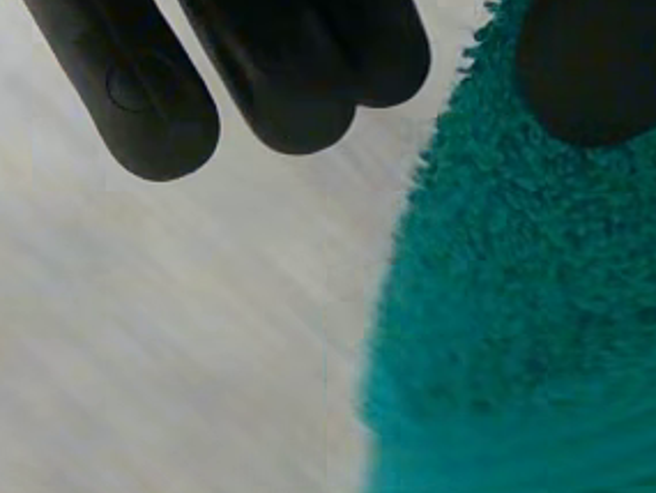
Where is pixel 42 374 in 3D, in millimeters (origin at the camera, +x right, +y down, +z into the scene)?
(-165, 73, 551)

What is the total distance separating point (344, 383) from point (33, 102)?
260 millimetres

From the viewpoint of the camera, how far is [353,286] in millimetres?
584

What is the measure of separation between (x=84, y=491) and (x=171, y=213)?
16.9 cm

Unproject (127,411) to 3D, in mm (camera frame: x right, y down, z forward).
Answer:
(-117, 96, 555)

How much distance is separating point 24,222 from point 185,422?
0.155m

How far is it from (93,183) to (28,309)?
84mm

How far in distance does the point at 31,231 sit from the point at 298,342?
175 millimetres

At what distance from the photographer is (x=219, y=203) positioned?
0.579 m

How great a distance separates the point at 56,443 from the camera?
0.547 metres

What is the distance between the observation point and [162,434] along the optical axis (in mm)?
555

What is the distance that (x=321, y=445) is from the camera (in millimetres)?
567

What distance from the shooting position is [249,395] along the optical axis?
1.855 feet

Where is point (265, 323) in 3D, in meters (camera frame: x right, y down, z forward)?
(-0.038, 0.047, 0.573)

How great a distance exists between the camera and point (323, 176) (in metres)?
0.591

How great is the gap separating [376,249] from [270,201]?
75 millimetres

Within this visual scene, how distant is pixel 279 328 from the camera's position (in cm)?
57.3

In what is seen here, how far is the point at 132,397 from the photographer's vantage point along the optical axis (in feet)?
1.824
